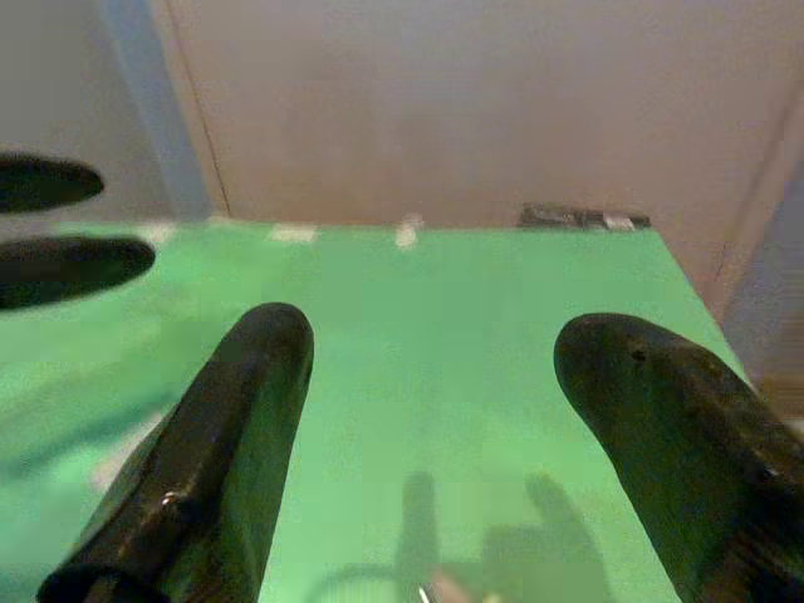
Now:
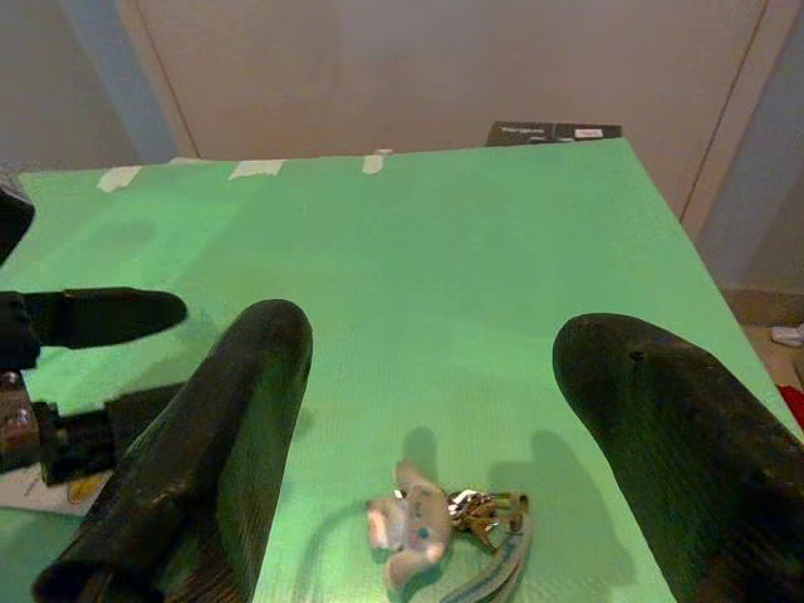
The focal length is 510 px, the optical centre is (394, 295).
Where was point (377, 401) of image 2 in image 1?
[403, 492]
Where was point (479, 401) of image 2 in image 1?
[510, 501]
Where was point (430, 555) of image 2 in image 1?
out of view
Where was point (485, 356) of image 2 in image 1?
[517, 451]
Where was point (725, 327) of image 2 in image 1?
hidden
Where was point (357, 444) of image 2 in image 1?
[381, 539]
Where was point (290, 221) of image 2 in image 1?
[321, 289]
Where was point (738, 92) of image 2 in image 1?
[761, 191]
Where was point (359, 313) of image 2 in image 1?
[387, 392]
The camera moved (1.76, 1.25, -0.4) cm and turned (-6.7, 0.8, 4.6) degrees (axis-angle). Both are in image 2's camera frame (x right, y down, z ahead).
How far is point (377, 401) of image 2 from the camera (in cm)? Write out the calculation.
Match in image 1: (403, 492)
Lens distortion: small
Without the rotation = (403, 492) rotated by (6.7, -0.8, -4.6) degrees = (409, 425)
Disparity in x = 409 - 377 = 32 px
Pixels from centre = 409 - 394 = 15 px
Depth = (focal length * move right - pixels from centre * move ahead) / disparity = (510 * 1.76 - 15 * (-0.4)) / 32 = (897.6 - (-6)) / 32 = 903.6 / 32 = 28.2 cm
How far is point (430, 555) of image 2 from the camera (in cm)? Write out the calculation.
Match in image 1: out of view, so can't triangulate
Estimated depth ≈ 20.5 cm
